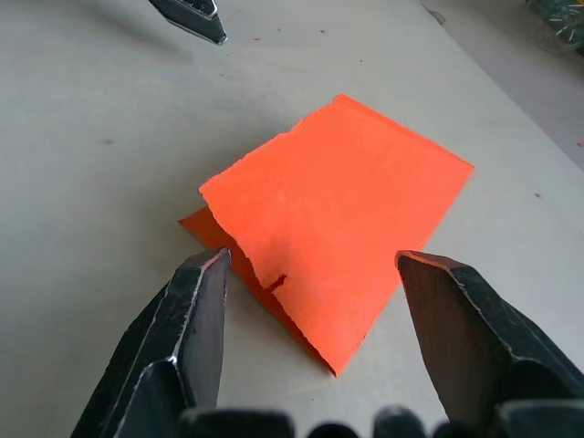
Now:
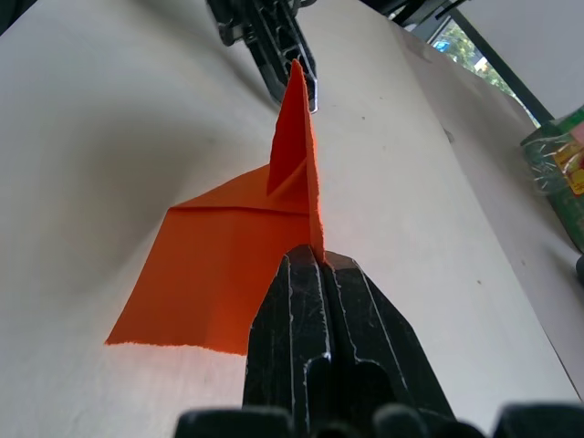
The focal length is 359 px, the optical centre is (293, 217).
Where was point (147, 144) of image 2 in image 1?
[2, 185]
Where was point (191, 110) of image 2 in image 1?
[66, 106]
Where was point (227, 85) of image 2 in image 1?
[114, 50]
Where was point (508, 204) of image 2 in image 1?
[536, 77]
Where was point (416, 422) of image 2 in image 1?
on the gripper
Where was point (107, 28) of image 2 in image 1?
out of view
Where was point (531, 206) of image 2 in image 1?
[563, 68]
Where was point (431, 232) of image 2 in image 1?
[456, 151]
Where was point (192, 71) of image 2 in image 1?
[55, 48]
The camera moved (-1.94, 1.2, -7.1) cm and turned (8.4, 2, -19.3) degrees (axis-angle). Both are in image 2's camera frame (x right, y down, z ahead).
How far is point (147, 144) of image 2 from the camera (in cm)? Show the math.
Same point in image 1: (2, 185)
Lens distortion: small
Without the rotation = (2, 185) rotated by (-8.4, -2, 19.3) degrees = (6, 139)
Parallax in x = 6 - 147 = -141 px
Pixels from centre = 6 - 293 = -287 px
Depth = (focal length · move right - pixels from centre · move ahead) / parallax = (359 · (-1.94) - (-287) · (-7.1)) / (-141) = (-696.46 - 2037.7) / (-141) = -2734.16 / (-141) = 19.4 cm
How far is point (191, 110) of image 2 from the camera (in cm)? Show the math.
Same point in image 1: (66, 106)
Lens distortion: small
Without the rotation = (66, 106) rotated by (-8.4, -2, 19.3) degrees = (100, 91)
Parallax in x = 100 - 191 = -91 px
Pixels from centre = 100 - 293 = -193 px
Depth = (focal length · move right - pixels from centre · move ahead) / parallax = (359 · (-1.94) - (-193) · (-7.1)) / (-91) = (-696.46 - 1370.3) / (-91) = -2066.76 / (-91) = 22.7 cm
